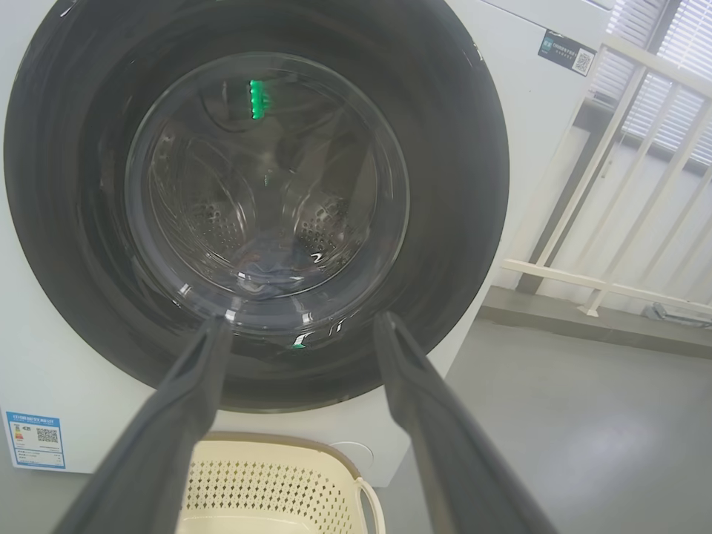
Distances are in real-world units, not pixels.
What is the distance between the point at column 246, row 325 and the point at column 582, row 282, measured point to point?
Around 1526 mm.
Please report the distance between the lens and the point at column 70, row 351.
That's 380 mm.
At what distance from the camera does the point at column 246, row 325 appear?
Somewhere near 424 mm.
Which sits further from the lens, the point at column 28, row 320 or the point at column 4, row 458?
The point at column 4, row 458 is more distant.
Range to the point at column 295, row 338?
It's roughly 419 mm from the lens.
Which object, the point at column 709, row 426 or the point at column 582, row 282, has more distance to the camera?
It would be the point at column 582, row 282.
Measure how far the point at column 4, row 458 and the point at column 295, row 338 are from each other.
I'd say 486 mm.
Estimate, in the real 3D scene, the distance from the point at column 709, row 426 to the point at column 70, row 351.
Roughly 1640 mm in a straight line.
